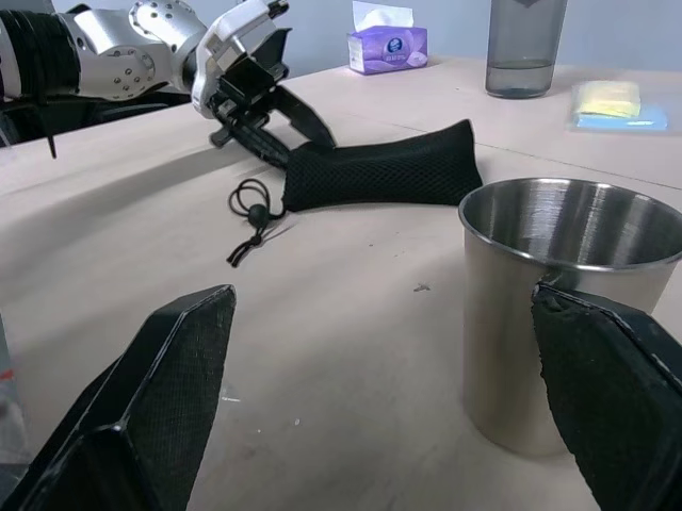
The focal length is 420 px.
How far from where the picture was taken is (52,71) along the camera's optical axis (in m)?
0.309

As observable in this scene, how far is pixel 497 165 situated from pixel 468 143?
0.048 m

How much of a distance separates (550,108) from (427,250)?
0.329 m

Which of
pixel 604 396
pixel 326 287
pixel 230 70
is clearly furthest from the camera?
pixel 230 70

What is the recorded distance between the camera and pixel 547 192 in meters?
0.150

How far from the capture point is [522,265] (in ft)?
0.365

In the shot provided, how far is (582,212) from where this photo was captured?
14.7 centimetres

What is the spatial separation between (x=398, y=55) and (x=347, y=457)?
719 millimetres

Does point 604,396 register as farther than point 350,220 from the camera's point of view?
No

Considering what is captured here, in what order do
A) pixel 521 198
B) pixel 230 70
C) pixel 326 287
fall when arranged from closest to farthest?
pixel 521 198 → pixel 326 287 → pixel 230 70

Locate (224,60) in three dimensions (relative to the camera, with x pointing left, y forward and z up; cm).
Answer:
(8.5, 32.4, 15.3)

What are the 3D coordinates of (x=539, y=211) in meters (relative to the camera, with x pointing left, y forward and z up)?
(-0.075, 0.152, 0.017)

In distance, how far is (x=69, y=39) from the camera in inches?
12.39

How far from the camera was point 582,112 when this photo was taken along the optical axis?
424mm

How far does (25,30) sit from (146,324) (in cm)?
33.1

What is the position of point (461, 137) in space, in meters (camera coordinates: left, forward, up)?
(-0.098, 0.320, 0.091)

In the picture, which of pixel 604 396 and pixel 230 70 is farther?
pixel 230 70

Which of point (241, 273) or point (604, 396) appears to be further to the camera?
point (241, 273)

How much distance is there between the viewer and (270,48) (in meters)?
0.331

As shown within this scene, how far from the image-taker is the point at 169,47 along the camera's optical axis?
0.357 m

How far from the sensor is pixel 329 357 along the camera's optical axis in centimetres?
18.9

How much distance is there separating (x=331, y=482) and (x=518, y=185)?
122mm

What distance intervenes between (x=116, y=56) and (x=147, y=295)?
217 millimetres
